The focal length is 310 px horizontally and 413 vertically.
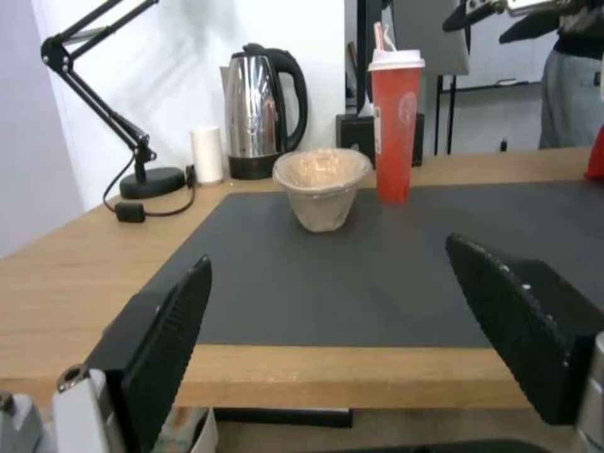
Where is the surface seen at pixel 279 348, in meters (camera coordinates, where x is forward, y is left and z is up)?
(0.259, 0.020, -0.073)

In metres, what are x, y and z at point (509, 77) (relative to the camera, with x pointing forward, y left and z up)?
(2.633, -1.774, 0.995)

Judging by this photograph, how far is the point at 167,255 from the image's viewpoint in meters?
0.43

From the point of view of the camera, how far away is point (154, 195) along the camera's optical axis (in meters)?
0.69

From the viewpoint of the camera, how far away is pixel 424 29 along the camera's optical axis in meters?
1.75

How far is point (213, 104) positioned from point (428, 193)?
1.984 ft

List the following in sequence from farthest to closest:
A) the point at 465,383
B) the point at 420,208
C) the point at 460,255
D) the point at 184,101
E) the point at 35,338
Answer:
the point at 184,101, the point at 420,208, the point at 35,338, the point at 465,383, the point at 460,255

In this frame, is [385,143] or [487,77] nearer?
[385,143]

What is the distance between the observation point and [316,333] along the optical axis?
0.891ft

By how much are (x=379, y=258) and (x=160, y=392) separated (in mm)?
322

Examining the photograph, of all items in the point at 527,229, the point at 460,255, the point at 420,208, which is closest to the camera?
the point at 460,255

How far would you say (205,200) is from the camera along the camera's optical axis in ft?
2.11

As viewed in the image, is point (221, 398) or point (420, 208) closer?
point (221, 398)

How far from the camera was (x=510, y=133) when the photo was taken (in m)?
2.84

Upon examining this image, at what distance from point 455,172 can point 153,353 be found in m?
0.74

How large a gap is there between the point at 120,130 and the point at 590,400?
80.5cm

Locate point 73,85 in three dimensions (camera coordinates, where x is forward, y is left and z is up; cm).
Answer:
(64.9, 48.6, 23.2)

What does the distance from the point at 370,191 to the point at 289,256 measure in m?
0.27

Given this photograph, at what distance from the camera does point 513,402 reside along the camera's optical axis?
219mm

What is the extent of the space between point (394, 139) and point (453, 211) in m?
0.13

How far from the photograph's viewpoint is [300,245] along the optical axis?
0.43m

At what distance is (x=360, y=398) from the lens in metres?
0.23

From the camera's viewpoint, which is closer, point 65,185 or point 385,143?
point 385,143
